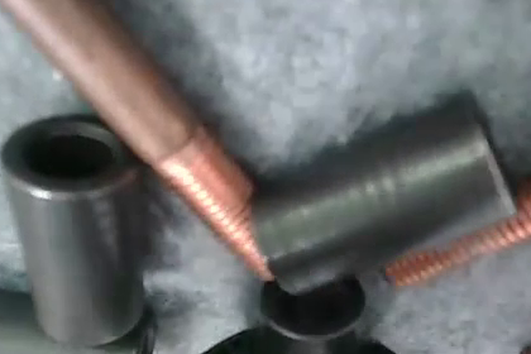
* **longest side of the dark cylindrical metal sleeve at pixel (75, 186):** 1.7 inches
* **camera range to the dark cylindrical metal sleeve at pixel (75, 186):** 3.4 inches
